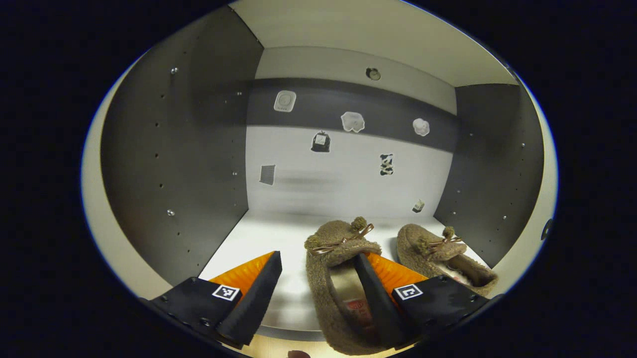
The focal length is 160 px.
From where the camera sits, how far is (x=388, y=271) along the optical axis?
95 mm

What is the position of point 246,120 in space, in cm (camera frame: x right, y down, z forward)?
(-13.3, -12.6, 25.6)

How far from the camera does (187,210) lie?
0.13 m

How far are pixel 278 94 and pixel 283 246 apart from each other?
0.977ft

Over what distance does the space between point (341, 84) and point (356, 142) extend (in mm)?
129

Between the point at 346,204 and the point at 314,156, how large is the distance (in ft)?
0.46

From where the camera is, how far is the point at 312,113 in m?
0.26

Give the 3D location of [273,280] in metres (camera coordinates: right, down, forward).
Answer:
(-0.037, 0.098, 0.107)

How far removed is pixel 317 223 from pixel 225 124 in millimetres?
272

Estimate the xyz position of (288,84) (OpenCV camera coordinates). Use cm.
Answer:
(-5.2, -19.4, 23.3)

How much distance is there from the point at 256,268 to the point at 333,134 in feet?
0.85

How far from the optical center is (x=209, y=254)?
168 mm

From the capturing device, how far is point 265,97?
24.1 cm

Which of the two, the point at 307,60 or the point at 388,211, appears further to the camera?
the point at 388,211

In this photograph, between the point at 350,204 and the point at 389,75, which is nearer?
the point at 389,75

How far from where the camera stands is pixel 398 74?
0.22m

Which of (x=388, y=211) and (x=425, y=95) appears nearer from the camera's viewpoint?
(x=425, y=95)

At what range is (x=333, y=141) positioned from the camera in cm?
28.5

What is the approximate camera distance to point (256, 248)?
0.22 meters

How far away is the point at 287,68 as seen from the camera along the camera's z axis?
21.8 cm

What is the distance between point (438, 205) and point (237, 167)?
499mm
